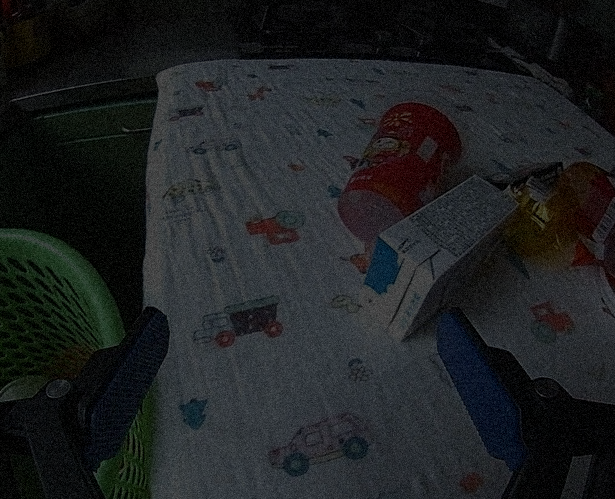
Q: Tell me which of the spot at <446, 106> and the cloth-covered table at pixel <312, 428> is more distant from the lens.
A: spot at <446, 106>
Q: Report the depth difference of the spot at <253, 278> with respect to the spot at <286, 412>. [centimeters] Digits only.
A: 6.0
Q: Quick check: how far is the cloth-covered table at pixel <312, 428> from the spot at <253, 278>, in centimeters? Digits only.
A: 10.7
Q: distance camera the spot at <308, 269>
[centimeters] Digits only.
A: 25.5
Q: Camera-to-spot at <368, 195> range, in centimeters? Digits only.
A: 23.7
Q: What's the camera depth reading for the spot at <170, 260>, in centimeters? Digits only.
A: 24.8
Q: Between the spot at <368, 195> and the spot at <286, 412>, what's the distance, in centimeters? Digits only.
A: 14.3
